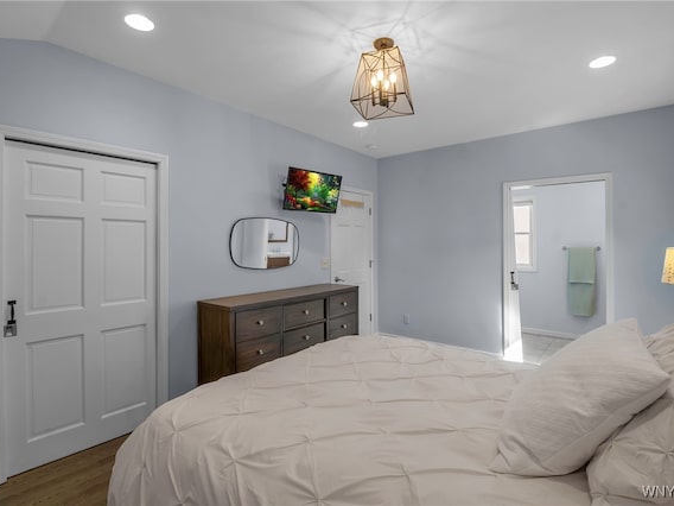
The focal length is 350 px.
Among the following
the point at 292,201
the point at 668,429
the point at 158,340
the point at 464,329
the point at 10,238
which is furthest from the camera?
the point at 464,329

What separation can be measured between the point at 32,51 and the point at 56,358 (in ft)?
6.16

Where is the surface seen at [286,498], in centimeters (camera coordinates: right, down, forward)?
(-14, 70, 100)

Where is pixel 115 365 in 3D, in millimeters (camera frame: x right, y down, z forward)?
(-1581, 801, 2489)

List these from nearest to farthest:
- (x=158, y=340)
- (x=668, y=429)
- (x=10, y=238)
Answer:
(x=668, y=429), (x=10, y=238), (x=158, y=340)

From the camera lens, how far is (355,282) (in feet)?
15.3

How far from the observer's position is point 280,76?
2.59 meters

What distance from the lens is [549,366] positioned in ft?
4.21

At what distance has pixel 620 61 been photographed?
7.91 feet

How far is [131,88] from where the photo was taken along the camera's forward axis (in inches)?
98.6

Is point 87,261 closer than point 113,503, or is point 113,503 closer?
point 113,503

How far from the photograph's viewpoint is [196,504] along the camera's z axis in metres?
1.13

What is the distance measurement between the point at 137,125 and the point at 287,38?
1.29m

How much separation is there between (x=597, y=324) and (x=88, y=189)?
6.03 meters

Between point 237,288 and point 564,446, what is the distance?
2739 mm

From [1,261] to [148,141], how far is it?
119cm

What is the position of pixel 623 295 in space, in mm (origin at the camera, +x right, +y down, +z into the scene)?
(2750, 405, 3401)

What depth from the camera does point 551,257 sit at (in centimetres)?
533

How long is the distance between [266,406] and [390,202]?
154 inches

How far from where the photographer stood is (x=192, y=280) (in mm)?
2882

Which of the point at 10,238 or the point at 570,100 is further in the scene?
the point at 570,100

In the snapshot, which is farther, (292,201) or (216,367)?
(292,201)

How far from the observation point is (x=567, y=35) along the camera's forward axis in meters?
2.11
